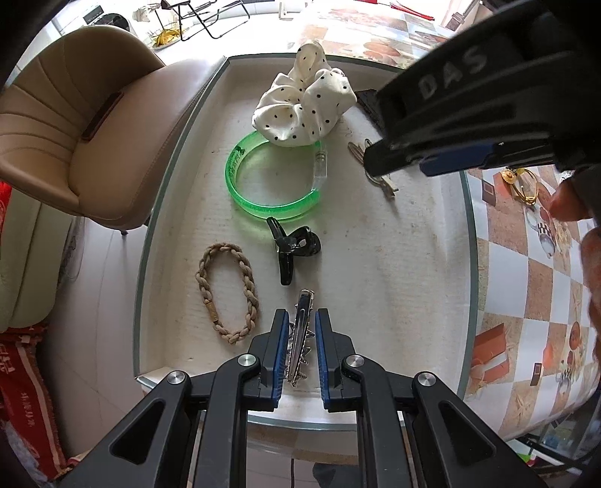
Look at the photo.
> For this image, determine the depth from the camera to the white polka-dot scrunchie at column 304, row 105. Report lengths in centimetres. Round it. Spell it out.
thirteen centimetres
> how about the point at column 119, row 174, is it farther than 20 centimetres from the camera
yes
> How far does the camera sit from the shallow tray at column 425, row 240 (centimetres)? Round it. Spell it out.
fifteen centimetres
